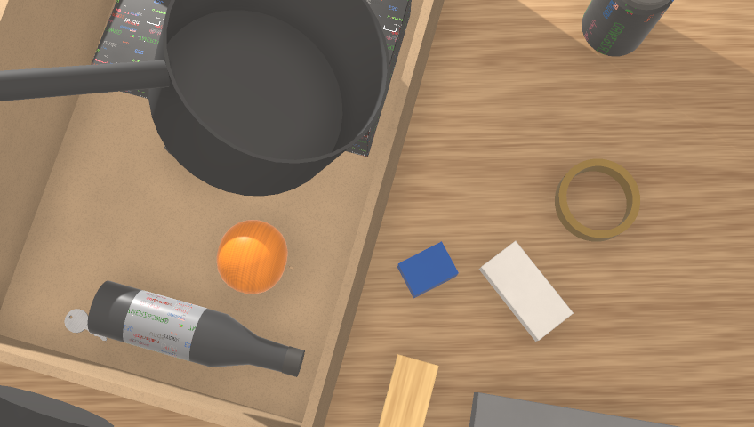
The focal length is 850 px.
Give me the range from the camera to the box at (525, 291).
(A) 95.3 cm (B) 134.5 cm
(A) 95.3 cm
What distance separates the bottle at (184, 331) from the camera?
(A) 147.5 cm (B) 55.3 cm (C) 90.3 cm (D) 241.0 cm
(C) 90.3 cm
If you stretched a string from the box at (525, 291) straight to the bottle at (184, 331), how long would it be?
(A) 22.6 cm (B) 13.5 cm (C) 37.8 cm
(C) 37.8 cm
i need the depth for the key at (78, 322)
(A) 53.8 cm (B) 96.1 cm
(B) 96.1 cm
